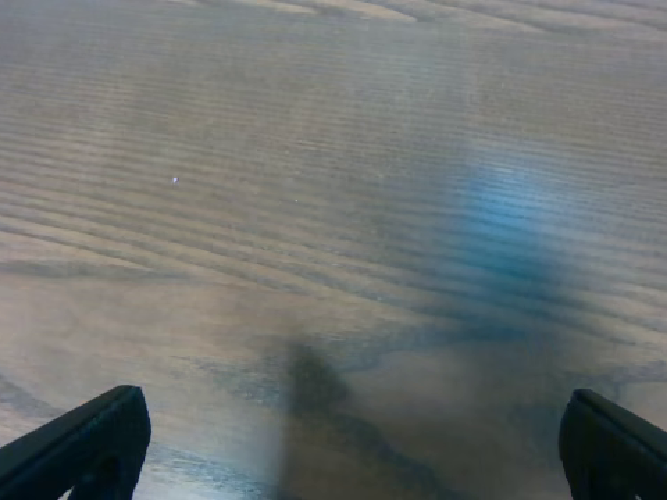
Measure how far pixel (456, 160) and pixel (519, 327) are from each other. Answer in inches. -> 3.4 inches
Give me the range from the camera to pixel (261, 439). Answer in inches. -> 6.8 inches
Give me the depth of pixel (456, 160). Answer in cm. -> 21.9 centimeters
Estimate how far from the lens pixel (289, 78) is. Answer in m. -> 0.255 meters
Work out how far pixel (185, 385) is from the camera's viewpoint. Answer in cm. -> 18.4 centimeters
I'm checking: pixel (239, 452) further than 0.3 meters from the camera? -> No
